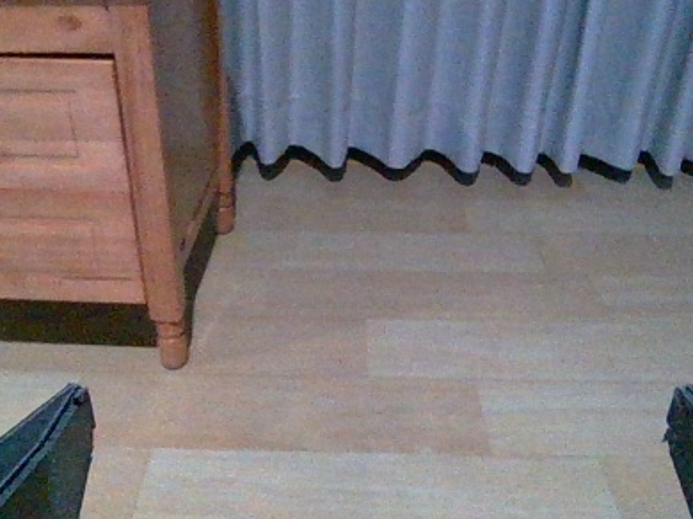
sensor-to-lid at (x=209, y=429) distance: no lid in this image
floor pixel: (x=425, y=406)
